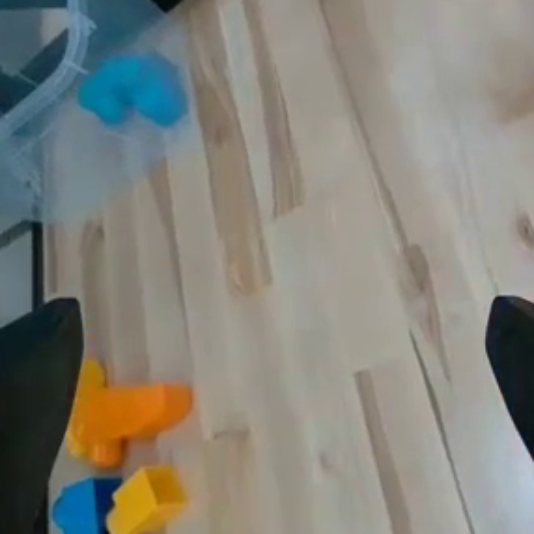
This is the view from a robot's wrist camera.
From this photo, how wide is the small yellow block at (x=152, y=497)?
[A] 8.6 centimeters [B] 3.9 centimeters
B

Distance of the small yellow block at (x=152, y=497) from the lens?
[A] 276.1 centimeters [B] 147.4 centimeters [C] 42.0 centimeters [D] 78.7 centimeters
C

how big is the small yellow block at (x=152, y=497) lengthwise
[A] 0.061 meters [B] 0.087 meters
A

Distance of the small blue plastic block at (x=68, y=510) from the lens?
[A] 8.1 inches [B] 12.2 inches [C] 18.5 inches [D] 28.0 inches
C

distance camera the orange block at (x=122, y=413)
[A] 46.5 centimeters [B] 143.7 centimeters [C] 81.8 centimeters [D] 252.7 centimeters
A

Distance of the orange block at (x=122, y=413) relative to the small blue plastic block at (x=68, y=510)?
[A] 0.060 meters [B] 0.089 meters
B

